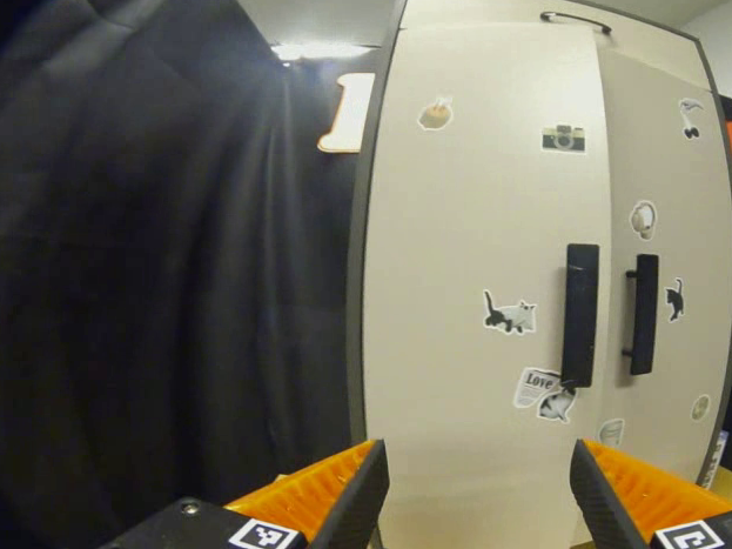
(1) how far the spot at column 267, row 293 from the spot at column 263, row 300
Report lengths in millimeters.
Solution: Between the spot at column 267, row 293 and the spot at column 263, row 300, the distance is 24 mm.
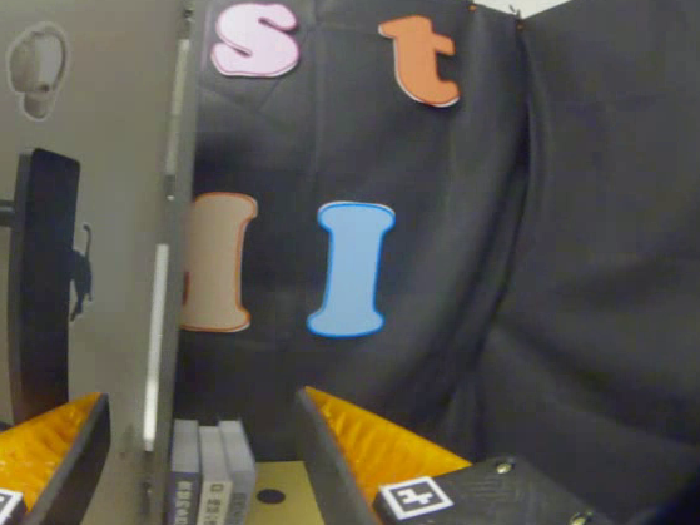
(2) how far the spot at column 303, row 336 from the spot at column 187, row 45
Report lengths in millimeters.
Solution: Between the spot at column 303, row 336 and the spot at column 187, row 45, the distance is 679 mm.
